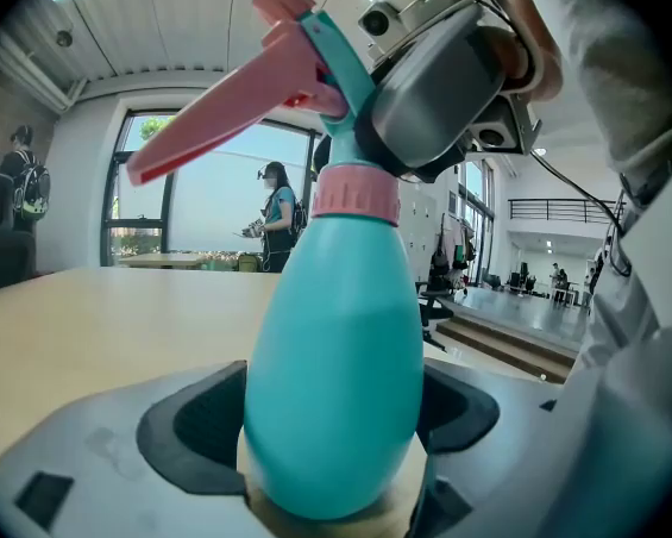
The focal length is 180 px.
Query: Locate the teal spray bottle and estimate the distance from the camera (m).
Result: <332, 376>, 0.06 m
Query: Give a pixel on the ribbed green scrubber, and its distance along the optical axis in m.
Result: I don't see the ribbed green scrubber anywhere in the frame.
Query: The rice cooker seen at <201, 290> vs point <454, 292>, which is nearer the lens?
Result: I can't tell, because I don't see any rice cooker.
